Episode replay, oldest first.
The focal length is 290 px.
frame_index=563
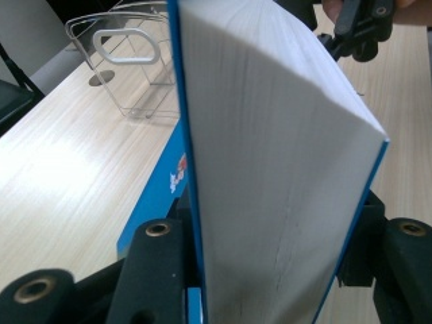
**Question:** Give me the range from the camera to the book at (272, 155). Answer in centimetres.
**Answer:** 5.8 cm.

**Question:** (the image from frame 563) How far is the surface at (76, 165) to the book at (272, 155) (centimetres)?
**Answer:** 39.4 cm.

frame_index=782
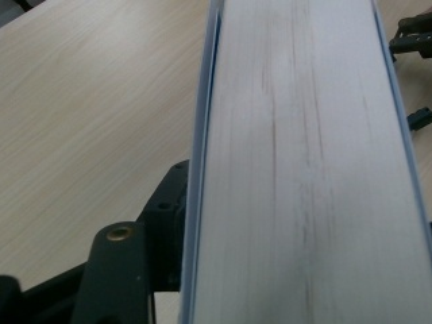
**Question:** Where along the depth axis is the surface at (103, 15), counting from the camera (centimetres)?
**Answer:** 42.4 cm.

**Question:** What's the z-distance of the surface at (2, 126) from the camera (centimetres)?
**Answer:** 35.9 cm.

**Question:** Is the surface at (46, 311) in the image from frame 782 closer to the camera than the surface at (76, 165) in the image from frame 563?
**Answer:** Yes.

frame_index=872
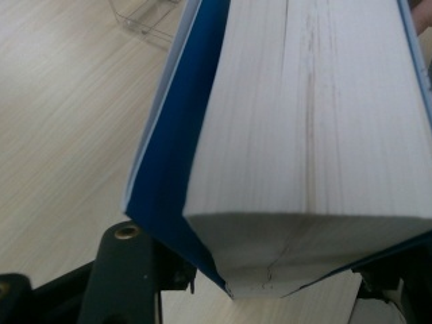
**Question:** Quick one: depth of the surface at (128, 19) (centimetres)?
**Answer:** 41.8 cm.

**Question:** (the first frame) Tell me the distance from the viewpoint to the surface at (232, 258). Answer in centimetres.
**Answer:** 7.4 cm.

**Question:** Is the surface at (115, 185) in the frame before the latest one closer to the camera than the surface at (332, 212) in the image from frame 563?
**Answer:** No.

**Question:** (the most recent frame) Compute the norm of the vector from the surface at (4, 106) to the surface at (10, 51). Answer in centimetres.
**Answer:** 8.8 cm.

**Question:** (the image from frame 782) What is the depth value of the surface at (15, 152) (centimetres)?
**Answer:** 34.2 cm.

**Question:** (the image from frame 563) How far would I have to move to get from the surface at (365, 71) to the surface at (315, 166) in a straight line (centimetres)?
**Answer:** 39.9 cm.

